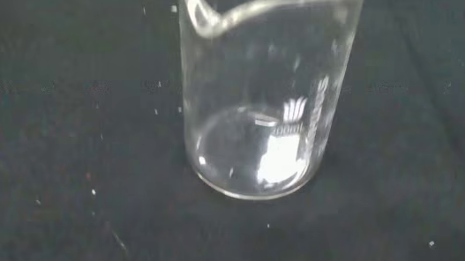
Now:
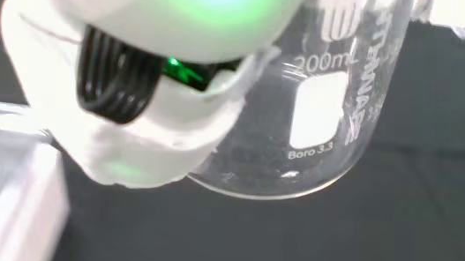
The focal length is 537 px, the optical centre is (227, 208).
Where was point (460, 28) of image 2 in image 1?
out of view
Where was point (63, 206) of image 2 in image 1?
out of view
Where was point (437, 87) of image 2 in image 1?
out of view
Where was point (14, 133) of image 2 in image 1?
out of view
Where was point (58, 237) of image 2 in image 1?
out of view
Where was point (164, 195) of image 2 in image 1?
out of view
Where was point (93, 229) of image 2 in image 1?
out of view
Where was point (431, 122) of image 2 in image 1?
out of view
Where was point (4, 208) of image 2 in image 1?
out of view
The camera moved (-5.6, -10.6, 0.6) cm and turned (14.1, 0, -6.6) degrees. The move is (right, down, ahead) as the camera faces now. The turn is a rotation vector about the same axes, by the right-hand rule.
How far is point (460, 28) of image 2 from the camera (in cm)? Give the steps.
Match in image 1: out of view, so can't triangulate
Depth by eye ≈ 74.9 cm
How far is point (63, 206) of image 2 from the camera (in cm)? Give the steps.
Match in image 1: out of view, so can't triangulate
Depth by eye ≈ 34.5 cm
